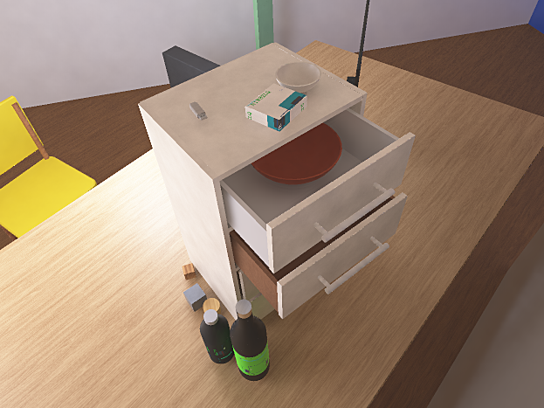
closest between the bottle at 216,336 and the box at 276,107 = The box.
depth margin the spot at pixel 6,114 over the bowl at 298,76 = 104.8 cm.
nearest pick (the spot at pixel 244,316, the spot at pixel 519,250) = The spot at pixel 244,316.
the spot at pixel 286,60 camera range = 83.2 cm.
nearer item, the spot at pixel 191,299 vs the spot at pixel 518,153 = The spot at pixel 191,299.
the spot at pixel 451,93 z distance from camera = 165.6 cm.
